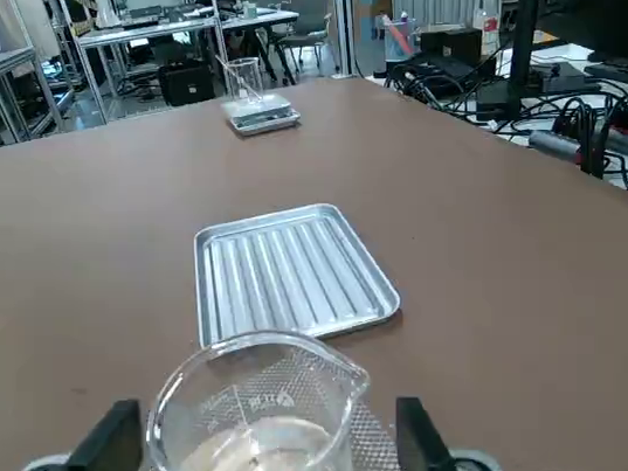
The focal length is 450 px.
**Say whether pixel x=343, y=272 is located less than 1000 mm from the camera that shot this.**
yes

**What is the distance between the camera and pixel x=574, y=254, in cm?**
49.9 cm

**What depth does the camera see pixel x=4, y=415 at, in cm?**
38.5 cm

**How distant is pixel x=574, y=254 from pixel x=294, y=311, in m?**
0.312 m

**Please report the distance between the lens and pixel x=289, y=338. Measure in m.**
0.341 m

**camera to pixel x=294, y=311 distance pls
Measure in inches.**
17.9 in

